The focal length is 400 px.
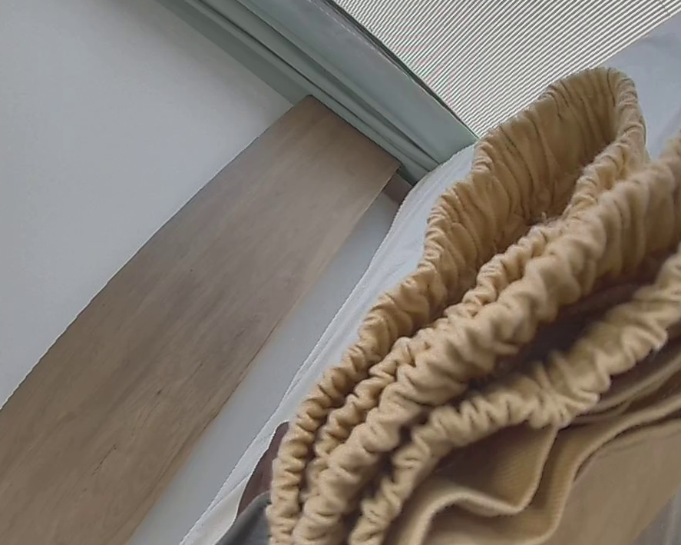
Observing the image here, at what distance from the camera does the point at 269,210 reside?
42.12 inches

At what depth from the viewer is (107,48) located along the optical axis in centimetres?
105.8

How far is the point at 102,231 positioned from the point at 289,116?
0.654m

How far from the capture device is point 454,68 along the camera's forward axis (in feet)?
3.477

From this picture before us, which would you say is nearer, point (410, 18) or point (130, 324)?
point (130, 324)

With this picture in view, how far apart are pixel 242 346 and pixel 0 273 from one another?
0.626 m

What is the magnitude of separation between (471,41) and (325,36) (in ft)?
1.343

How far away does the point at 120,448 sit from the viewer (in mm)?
743

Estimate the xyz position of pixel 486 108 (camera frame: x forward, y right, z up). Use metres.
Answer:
(1.091, 0.430, 0.482)

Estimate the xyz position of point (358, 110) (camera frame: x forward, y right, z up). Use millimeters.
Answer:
(1189, 56, 502)

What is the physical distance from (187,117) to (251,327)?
2.208 ft

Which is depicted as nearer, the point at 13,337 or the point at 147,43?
the point at 13,337

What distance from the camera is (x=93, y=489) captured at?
0.689 meters

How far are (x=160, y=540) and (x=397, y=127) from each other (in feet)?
4.163

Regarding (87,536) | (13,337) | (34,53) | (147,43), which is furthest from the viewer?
(147,43)

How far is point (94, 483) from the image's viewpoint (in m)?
0.695

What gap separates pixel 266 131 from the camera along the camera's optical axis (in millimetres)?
1150

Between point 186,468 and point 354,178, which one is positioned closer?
point 186,468

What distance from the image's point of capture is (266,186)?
3.577ft

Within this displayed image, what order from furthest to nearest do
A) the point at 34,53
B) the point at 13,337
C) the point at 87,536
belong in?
the point at 34,53 → the point at 13,337 → the point at 87,536

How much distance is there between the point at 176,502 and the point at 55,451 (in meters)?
0.288

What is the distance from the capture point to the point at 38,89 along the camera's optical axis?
0.925 meters

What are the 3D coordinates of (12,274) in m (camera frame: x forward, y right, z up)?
(0.782, -0.783, 0.000)
